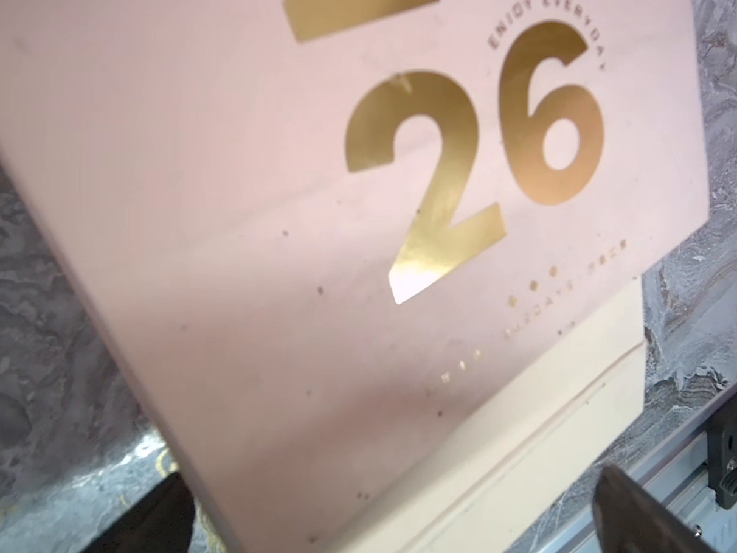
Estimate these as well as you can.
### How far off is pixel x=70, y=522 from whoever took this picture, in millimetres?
126 millimetres

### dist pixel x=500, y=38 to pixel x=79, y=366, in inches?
5.2 inches

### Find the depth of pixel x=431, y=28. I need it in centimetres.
7.2 centimetres

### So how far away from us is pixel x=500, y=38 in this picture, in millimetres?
78 millimetres

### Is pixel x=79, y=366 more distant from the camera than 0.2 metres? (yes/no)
no

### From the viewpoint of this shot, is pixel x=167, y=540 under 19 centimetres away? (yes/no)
yes

